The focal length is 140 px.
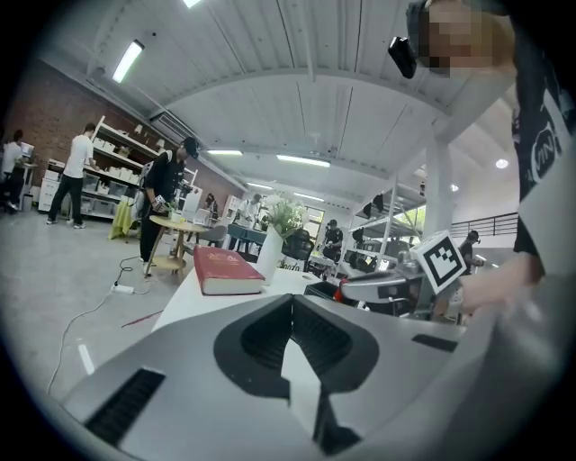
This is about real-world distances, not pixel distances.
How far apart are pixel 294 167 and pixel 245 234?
101.51 inches

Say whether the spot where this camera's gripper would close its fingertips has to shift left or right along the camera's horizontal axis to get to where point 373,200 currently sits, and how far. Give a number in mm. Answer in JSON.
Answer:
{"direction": "right", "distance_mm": 1170}

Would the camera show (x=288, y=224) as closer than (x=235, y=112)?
Yes

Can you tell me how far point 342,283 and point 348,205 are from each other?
5192mm

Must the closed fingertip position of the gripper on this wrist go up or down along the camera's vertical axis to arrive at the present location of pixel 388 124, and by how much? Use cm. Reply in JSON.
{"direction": "up", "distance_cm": 165.0}

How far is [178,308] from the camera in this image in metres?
0.202

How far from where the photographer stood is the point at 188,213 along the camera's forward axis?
146.62 inches

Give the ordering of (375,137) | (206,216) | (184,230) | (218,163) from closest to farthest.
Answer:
(184,230)
(375,137)
(206,216)
(218,163)

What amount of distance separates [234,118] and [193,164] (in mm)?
2538

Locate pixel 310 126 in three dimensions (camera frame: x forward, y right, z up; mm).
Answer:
(2157, 368, 1913)

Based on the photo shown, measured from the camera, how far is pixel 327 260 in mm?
2812

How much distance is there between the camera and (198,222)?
12.143 ft

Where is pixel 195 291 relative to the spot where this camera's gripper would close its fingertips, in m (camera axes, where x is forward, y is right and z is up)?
(0.170, -0.241, -0.099)

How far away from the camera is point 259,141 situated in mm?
3057

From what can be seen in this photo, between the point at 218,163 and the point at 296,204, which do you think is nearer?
the point at 296,204

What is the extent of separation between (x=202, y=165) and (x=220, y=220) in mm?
2130

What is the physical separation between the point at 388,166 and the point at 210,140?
4814 millimetres

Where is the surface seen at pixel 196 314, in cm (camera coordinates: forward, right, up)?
(21.1, -18.4, -16.8)

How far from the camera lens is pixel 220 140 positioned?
3291mm

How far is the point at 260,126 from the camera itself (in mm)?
2465

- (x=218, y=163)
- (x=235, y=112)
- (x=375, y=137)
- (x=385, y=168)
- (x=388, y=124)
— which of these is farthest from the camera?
(x=218, y=163)

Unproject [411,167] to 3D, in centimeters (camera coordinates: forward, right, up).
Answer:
(178.3, 212.5, 109.7)

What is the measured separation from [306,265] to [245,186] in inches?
185.96

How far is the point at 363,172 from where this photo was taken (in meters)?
2.776

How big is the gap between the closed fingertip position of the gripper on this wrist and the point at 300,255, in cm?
172.9

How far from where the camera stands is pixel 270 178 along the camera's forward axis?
492.0cm

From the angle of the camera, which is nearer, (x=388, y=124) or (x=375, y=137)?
(x=388, y=124)
